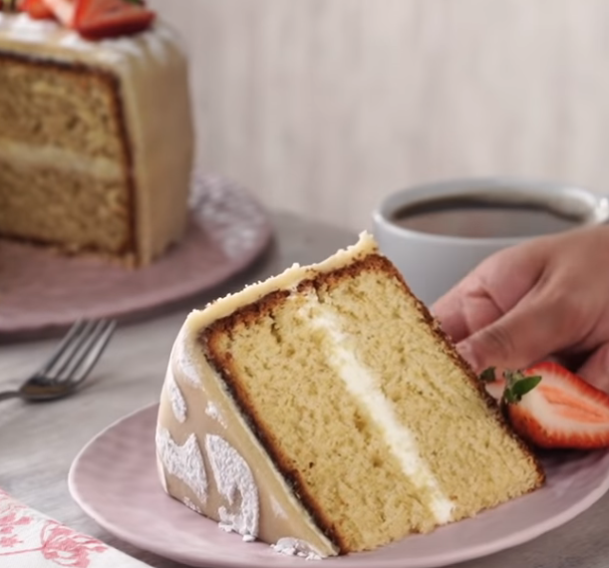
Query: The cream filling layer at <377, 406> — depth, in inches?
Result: 27.8 in
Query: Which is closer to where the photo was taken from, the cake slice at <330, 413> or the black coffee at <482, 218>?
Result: the cake slice
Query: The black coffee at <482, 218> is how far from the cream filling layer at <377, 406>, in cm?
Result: 22.1 cm
